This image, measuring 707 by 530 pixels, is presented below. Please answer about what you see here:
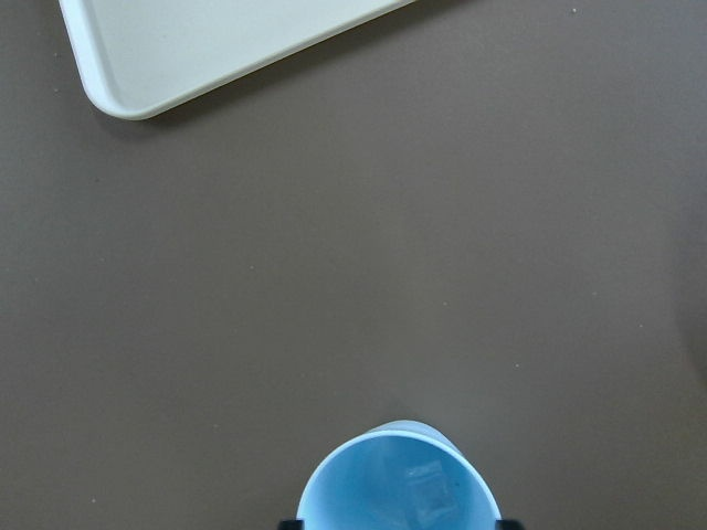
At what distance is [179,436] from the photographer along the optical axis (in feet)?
0.938

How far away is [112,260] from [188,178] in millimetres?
67

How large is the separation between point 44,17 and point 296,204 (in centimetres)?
21.8

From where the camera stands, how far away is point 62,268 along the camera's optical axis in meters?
0.310

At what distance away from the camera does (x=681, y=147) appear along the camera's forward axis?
0.880ft

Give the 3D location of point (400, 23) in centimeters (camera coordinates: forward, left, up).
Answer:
(30.0, -2.7, 14.1)

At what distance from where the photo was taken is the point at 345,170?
0.960 feet

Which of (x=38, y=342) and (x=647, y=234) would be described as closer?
(x=647, y=234)

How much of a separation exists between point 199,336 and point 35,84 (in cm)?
20.0

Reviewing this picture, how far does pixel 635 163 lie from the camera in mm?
270

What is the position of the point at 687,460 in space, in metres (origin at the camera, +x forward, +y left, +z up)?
(0.249, -0.163, -0.097)

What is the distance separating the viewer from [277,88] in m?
0.305

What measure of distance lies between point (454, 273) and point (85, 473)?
0.780ft

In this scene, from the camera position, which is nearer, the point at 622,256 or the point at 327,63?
the point at 622,256

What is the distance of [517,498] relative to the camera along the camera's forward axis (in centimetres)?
25.7

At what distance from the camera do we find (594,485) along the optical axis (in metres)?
0.253

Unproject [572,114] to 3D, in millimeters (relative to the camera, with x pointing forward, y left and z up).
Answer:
(278, -119, 81)

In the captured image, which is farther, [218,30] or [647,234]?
[218,30]

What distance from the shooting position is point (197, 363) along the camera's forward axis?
290 mm

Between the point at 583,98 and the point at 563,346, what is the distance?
0.442ft

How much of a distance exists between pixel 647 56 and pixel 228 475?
1.060ft
